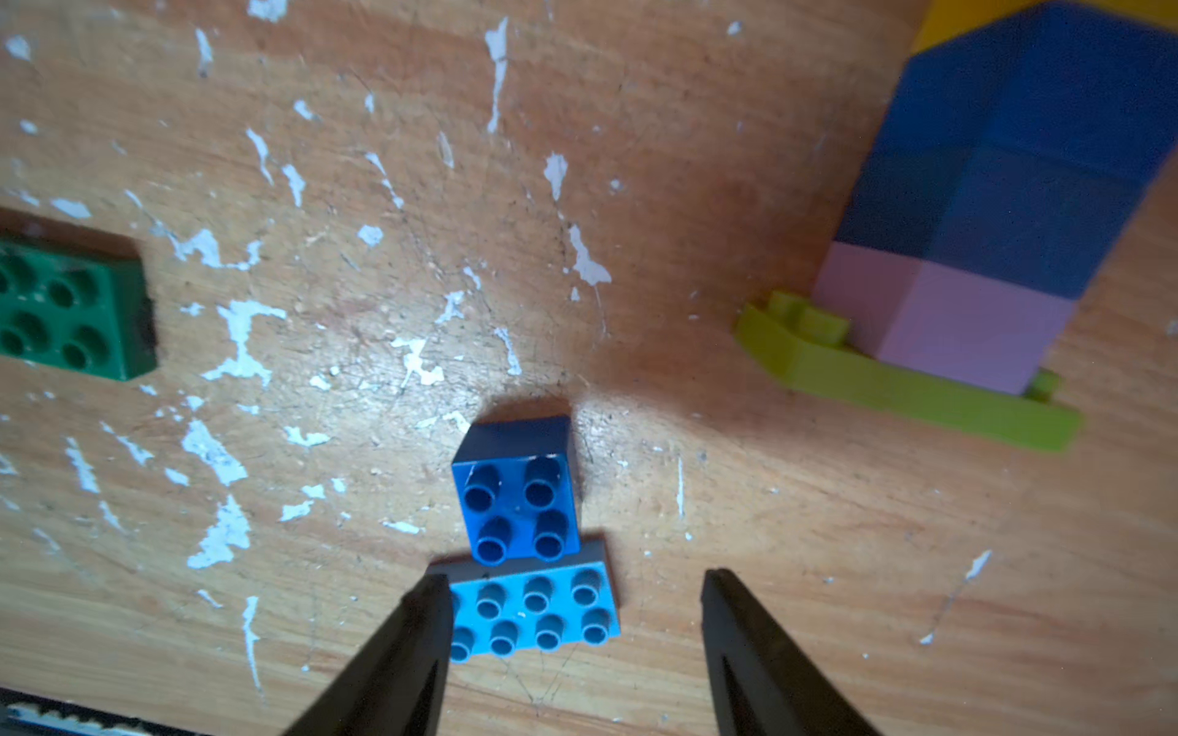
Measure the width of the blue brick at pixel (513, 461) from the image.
0.030 meters
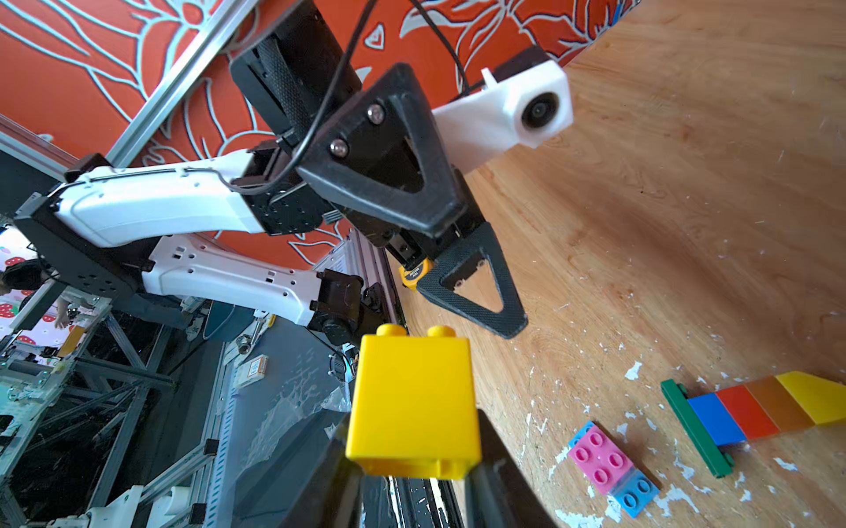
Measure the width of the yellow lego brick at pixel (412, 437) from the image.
0.032 meters
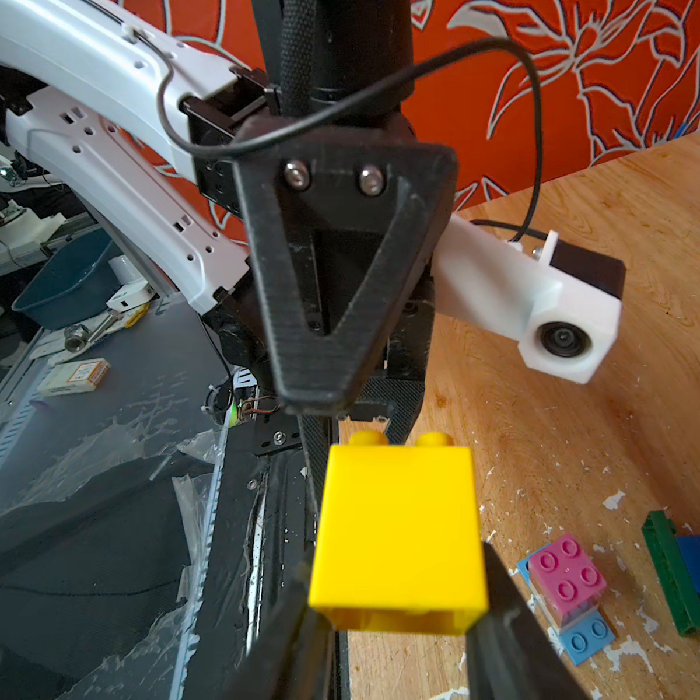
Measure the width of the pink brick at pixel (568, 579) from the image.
0.035 meters
